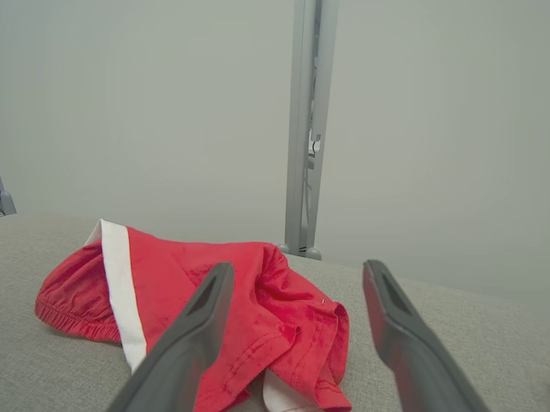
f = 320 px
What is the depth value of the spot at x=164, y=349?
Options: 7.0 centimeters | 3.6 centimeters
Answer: 7.0 centimeters
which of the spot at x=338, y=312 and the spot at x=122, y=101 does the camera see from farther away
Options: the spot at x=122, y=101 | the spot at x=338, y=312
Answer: the spot at x=122, y=101
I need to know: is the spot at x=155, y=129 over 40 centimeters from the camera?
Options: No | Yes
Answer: Yes
